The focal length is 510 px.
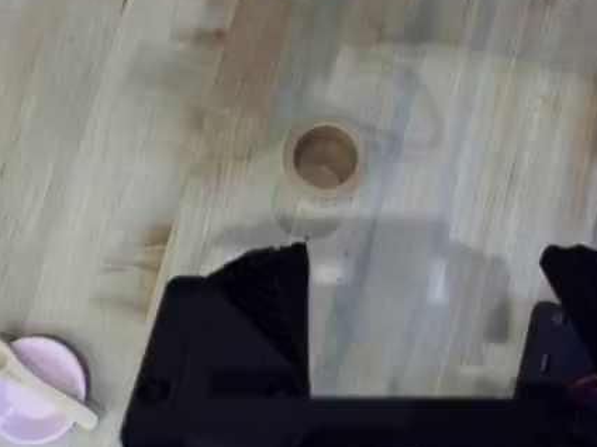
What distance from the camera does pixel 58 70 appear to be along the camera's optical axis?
42.1cm

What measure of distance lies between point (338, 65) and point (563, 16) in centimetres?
18.6

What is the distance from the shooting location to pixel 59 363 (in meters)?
0.390

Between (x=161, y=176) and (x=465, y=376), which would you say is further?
(x=161, y=176)

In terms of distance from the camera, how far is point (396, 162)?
0.402m

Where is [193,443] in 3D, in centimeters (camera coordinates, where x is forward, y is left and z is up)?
(9.8, 2.0, -4.2)

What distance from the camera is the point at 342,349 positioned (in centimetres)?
39.0

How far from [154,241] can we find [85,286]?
0.064 metres

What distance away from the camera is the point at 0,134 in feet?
1.372

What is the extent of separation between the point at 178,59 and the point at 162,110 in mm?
44

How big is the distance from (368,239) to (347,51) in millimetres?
153

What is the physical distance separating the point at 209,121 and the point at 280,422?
0.346 meters

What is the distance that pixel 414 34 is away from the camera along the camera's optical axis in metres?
0.411

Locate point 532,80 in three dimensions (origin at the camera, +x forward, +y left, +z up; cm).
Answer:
(40.4, -18.7, 11.4)

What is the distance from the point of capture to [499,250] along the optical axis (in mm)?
392

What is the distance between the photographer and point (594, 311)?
143 millimetres

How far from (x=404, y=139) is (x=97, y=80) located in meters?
0.252

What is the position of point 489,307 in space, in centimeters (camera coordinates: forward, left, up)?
(38.8, -14.5, -6.4)

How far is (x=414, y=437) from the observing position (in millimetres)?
85
